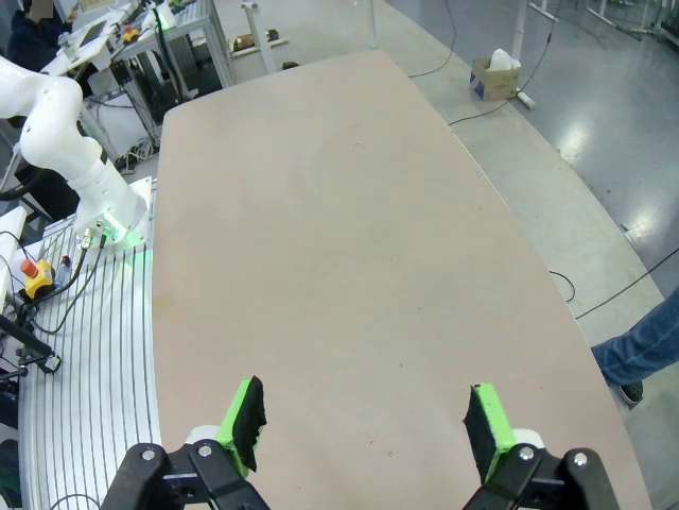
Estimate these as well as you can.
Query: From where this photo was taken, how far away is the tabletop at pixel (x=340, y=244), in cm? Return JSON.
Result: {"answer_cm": 57.9}
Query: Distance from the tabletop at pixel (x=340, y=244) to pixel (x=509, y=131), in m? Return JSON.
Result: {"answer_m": 1.890}
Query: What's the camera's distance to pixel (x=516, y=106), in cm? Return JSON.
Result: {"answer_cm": 210.8}
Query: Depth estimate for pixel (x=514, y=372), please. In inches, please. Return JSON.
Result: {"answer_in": 17.3}
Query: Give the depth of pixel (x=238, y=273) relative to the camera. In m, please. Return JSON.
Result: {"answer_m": 0.576}
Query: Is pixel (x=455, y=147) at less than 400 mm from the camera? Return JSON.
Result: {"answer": false}
